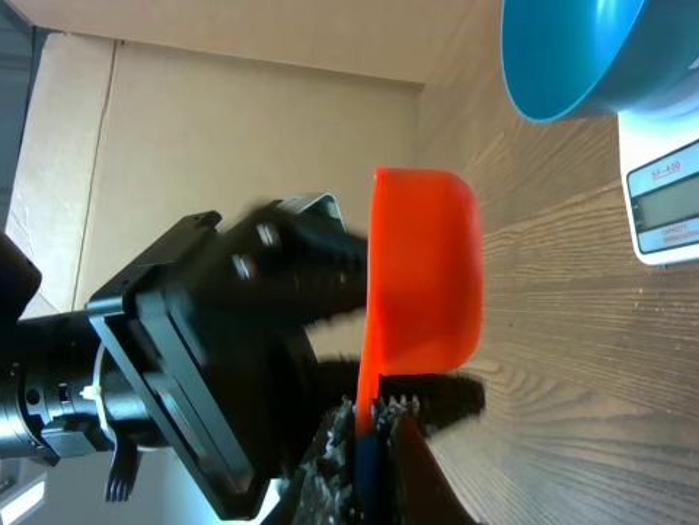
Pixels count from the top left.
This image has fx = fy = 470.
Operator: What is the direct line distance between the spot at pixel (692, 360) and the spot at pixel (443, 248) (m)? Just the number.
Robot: 0.263
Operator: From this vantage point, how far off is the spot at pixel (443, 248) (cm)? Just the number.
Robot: 9.5
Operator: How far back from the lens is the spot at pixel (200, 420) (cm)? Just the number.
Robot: 14.8
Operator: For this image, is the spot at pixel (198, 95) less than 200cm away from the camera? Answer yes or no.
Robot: Yes
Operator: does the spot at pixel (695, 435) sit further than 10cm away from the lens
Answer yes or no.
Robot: Yes
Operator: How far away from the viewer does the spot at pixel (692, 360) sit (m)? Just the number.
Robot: 0.269
